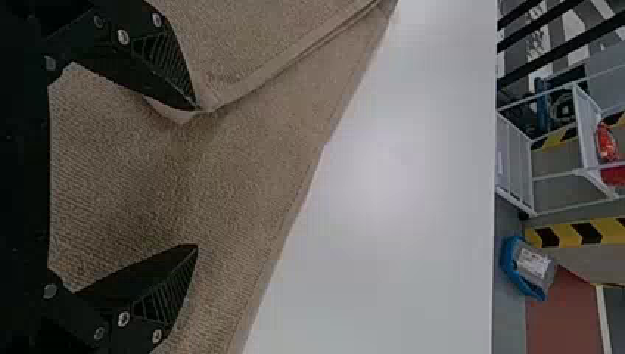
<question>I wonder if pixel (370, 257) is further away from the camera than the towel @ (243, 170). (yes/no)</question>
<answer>yes</answer>
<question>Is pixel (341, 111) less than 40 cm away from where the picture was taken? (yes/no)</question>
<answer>yes</answer>
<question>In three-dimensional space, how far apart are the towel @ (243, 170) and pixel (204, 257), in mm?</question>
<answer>64 mm</answer>
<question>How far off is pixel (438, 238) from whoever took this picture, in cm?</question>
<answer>31.5 cm</answer>
